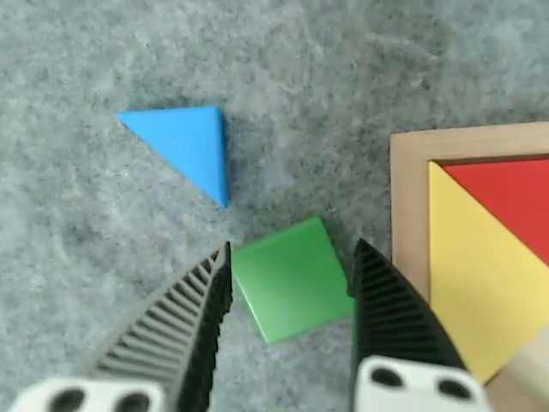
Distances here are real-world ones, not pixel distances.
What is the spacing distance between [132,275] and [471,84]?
128mm

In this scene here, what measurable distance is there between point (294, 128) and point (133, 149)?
5.3cm

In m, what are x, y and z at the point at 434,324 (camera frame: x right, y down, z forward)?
(0.037, 0.027, 0.086)

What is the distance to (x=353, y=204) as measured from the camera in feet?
0.419

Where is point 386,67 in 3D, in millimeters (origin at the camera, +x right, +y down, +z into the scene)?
(36, -42, 120)

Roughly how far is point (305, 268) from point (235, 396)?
60 millimetres

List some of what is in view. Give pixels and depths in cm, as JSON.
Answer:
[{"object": "green square", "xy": [288, 297], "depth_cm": 12.7}]

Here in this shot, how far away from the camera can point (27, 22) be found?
11.8 centimetres

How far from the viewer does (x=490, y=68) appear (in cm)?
12.0

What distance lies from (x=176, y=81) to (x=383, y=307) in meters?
0.088

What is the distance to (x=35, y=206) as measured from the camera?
5.18 inches

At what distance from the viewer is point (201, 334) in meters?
0.090

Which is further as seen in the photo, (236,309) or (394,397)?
(236,309)

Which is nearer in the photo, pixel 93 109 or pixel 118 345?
pixel 118 345

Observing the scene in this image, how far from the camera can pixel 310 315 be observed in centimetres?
12.9

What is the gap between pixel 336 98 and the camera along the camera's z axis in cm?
12.1

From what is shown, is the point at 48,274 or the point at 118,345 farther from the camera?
the point at 48,274

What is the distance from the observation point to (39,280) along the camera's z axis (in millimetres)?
139
